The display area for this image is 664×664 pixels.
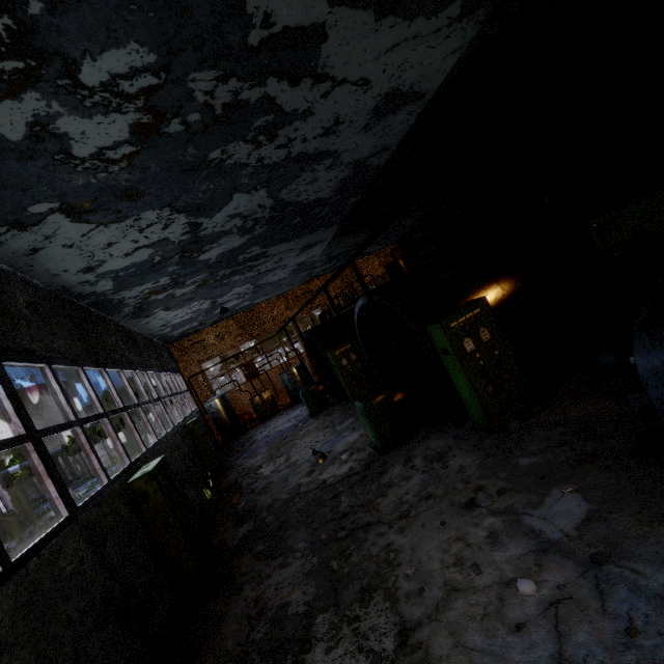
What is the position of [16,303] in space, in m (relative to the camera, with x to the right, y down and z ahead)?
(-5.30, -0.48, 5.57)

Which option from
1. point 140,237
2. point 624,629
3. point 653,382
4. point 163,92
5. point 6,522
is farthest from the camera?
point 6,522

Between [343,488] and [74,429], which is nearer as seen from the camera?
[74,429]

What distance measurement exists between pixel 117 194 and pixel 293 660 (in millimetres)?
7105

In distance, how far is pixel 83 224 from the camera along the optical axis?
582 centimetres

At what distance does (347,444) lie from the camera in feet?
32.5

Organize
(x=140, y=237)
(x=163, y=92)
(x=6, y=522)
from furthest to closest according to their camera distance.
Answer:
(x=6, y=522)
(x=140, y=237)
(x=163, y=92)

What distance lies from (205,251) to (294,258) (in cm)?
611

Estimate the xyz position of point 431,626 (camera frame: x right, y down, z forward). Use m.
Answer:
(1.06, 3.15, 3.55)

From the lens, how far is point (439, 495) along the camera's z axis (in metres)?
5.56

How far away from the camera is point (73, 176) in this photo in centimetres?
473

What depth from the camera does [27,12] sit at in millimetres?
2842

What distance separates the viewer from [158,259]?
8.57 metres

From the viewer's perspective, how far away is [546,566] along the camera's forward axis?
3555mm

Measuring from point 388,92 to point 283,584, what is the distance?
29.6 feet

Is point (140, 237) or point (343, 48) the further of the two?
point (140, 237)

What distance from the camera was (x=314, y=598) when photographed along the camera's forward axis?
4.73 metres

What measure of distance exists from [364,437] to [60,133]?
9.02 m

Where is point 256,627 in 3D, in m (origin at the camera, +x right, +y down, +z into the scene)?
(-1.07, 4.21, 4.74)

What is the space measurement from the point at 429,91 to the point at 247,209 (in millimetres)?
4841

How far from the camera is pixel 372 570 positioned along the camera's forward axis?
4.70 meters

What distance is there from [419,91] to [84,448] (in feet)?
30.8
